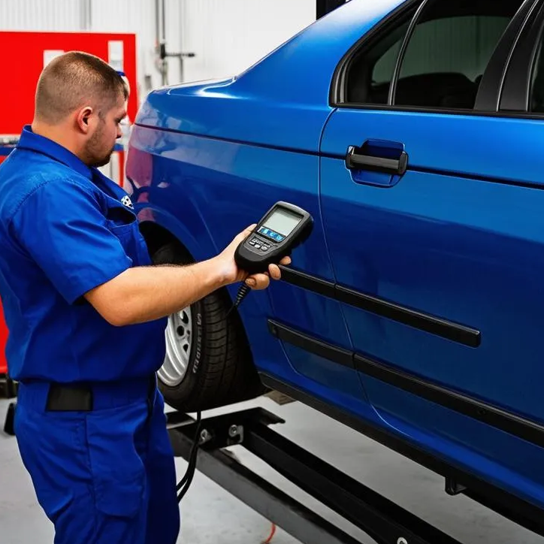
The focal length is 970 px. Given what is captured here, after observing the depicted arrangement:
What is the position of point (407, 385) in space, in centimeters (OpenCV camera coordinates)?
(30, 26, 217)

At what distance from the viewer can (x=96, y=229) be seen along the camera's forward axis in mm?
2187

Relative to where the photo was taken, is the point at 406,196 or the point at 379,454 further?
the point at 379,454

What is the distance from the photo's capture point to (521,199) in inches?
70.9

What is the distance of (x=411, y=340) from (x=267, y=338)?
2.23ft

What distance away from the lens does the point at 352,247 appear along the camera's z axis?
7.32ft

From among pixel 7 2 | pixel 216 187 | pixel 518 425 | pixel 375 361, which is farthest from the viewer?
pixel 7 2

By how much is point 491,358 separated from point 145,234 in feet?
5.51

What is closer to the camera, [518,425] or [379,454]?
[518,425]

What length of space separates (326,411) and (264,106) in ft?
2.73

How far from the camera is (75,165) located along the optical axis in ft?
7.76

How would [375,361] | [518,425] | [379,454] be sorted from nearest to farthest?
1. [518,425]
2. [375,361]
3. [379,454]

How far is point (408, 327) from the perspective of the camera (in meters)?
2.13

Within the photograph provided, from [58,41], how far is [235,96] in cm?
362

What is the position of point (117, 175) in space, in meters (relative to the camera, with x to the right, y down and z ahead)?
(-1.24, -0.78, 7.80)

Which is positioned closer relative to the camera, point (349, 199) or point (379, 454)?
point (349, 199)

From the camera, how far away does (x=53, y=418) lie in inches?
93.2

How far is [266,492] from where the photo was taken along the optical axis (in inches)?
113

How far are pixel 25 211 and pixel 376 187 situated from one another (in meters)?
0.79

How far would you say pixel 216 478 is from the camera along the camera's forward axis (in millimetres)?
3106

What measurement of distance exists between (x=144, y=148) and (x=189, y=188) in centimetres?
36

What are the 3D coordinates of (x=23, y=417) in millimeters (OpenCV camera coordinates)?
(-626, 367, 2440)

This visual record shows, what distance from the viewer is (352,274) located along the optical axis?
89.0 inches
